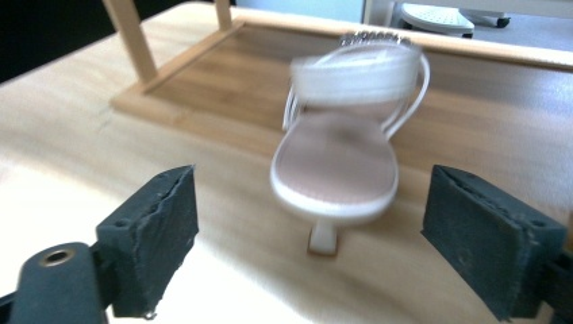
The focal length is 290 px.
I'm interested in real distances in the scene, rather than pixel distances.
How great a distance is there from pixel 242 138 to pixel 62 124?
6.76 inches

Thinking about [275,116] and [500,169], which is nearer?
[500,169]

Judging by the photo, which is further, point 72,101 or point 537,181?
point 72,101

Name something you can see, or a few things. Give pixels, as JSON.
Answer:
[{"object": "sandal", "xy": [338, 162]}]

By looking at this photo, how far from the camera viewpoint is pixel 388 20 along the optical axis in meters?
1.689

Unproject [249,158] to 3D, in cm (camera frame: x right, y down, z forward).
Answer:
(-2.7, -0.2, 21.5)

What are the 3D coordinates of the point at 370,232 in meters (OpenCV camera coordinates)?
(0.048, 0.040, 0.166)

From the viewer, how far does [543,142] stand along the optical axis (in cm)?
20.5

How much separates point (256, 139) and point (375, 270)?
11.9 cm

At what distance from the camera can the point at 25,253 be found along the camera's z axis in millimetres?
169

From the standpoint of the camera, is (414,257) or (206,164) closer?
(414,257)

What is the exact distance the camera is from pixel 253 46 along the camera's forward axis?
13.39 inches

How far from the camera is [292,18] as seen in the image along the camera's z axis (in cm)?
39.2

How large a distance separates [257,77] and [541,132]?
236 millimetres

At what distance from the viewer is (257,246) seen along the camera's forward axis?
16.4 centimetres

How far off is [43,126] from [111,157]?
0.302 ft

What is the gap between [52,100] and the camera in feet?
0.955

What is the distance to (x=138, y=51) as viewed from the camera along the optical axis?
26.6cm
